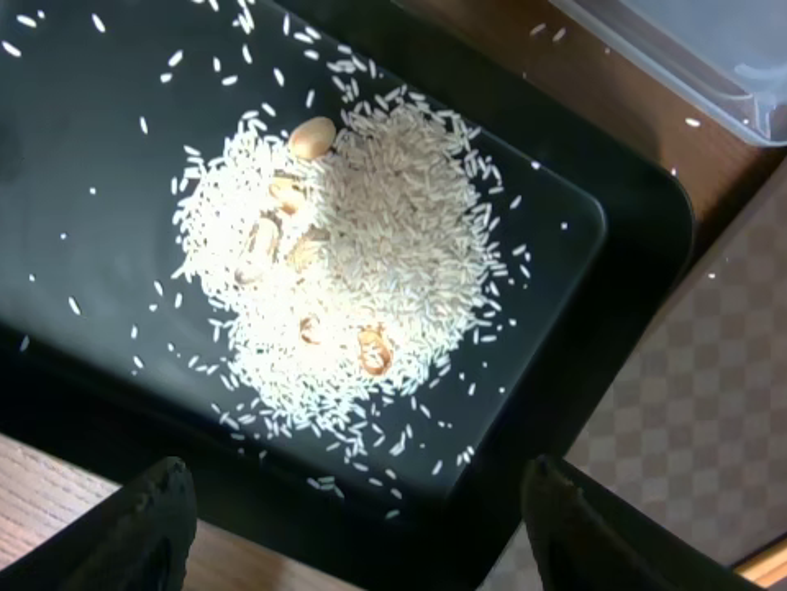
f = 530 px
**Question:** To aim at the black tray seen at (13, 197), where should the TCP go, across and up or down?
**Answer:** left by 130mm and up by 17mm

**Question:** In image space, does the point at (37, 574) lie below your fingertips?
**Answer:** yes

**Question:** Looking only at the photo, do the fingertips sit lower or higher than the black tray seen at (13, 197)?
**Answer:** lower

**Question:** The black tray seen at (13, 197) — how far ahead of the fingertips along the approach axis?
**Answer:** roughly 127mm

